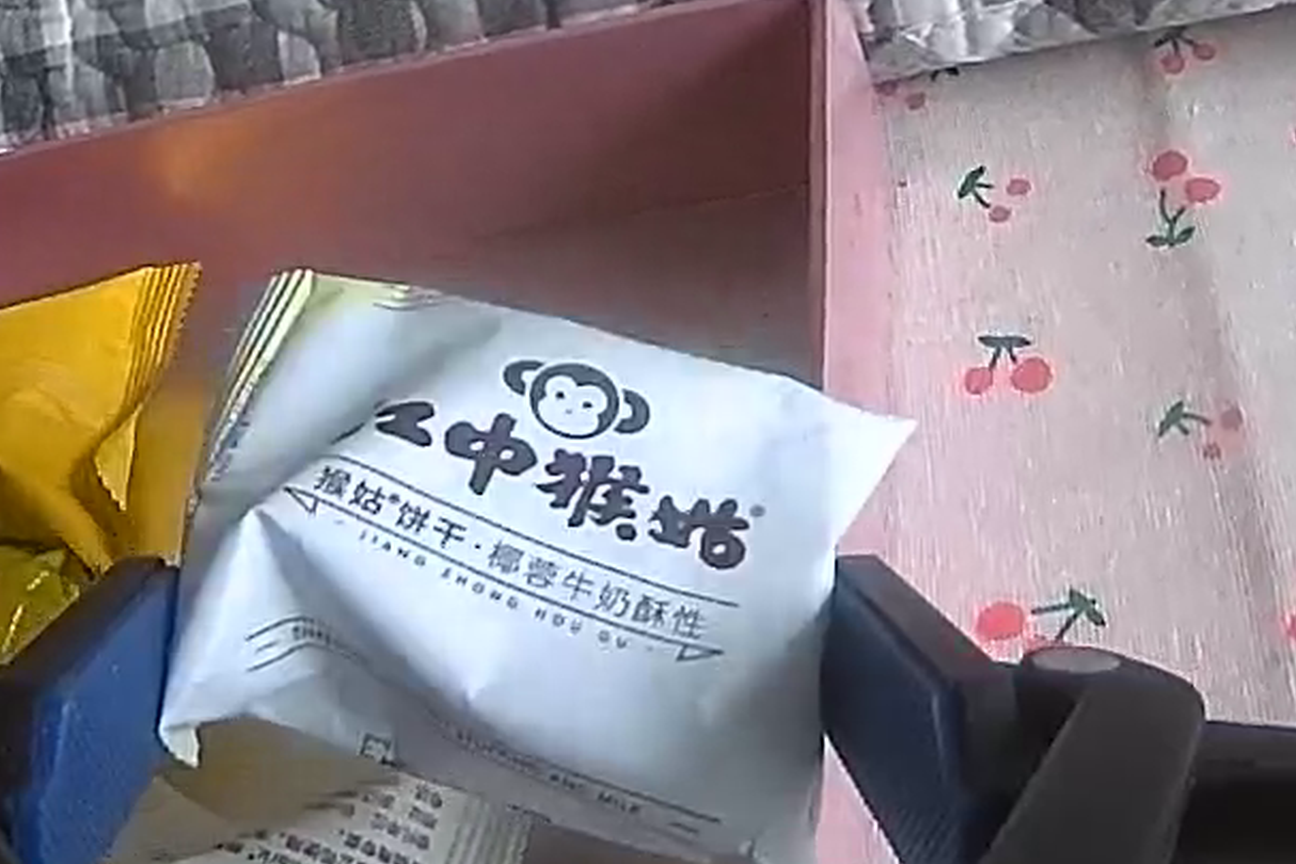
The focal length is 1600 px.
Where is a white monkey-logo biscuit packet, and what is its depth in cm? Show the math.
Pixel: (528, 562)
Opposite edges: (478, 795), (598, 330)
Size in pixels = √((598 − 478)² + (795 − 330)²) = 480 px
Real size ≈ 4.4 cm
Distance = focal length × real size / size in pixels = 1600 × 4.4 / 480 = 14.7 cm
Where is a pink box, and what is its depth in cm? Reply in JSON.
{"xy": [682, 176], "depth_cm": 27.2}
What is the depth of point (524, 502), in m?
0.138
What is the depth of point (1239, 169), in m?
0.240
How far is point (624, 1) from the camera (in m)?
0.288
